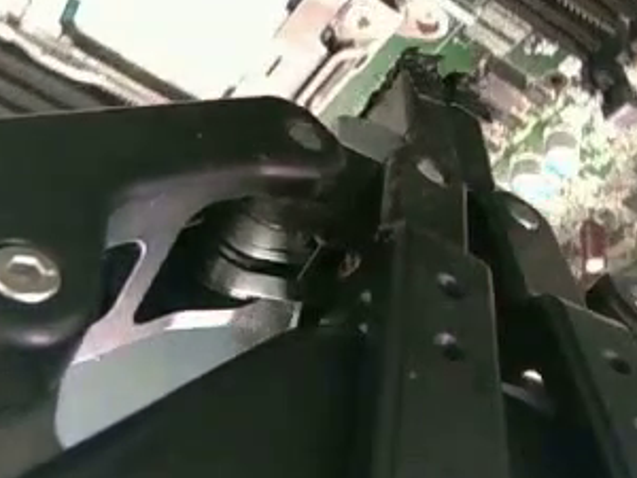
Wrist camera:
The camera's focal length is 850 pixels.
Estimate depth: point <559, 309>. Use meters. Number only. 0.097
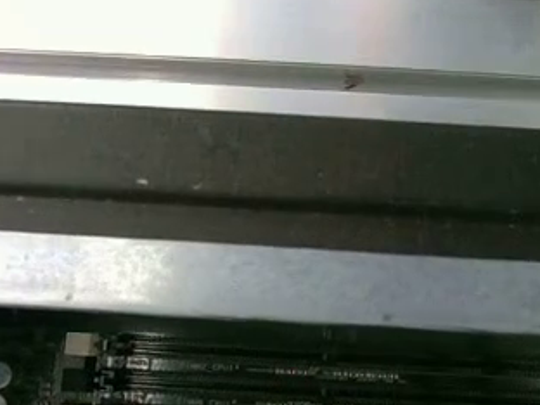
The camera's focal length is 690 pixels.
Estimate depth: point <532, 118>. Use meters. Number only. 0.238
